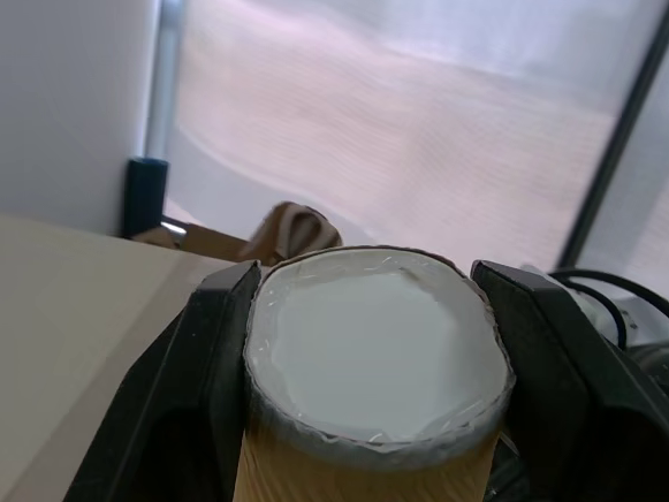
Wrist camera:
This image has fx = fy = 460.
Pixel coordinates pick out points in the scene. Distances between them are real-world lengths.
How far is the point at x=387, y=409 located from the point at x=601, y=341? 33 millimeters
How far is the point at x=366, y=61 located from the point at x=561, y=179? 498 millimeters
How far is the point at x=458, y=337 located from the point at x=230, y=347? 41 millimeters
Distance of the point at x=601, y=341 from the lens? 67 millimeters
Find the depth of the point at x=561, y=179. 960 millimeters
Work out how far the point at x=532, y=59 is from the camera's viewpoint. 913 millimeters
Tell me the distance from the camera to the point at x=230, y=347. 73 millimeters
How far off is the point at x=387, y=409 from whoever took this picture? 71 millimeters
